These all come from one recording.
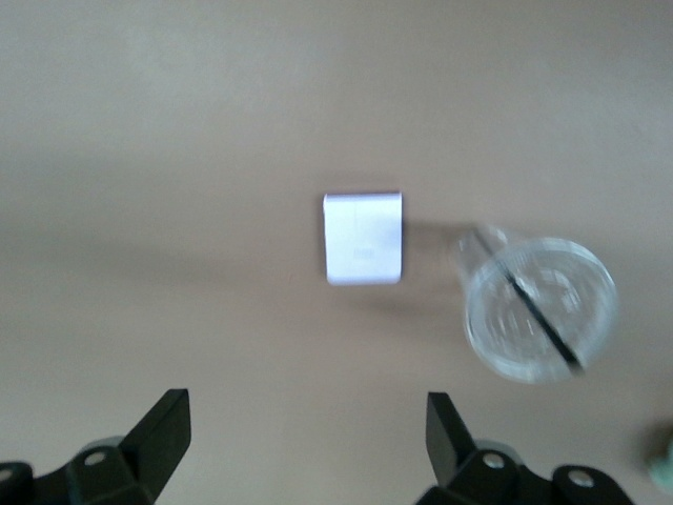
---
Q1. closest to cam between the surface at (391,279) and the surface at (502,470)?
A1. The surface at (502,470)

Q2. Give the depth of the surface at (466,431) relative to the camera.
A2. 120 mm

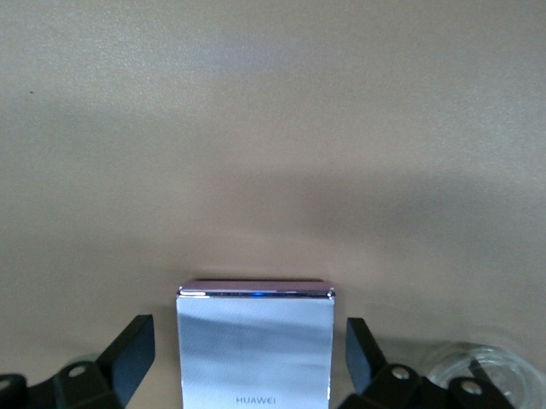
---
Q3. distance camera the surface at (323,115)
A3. 148 mm

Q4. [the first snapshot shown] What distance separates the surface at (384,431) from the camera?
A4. 474 mm

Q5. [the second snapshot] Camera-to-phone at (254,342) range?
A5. 159 mm

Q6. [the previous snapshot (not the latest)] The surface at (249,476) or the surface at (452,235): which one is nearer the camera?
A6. The surface at (452,235)

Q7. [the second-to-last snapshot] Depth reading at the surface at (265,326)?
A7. 444 mm

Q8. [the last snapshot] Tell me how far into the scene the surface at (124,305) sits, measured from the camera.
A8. 173 mm

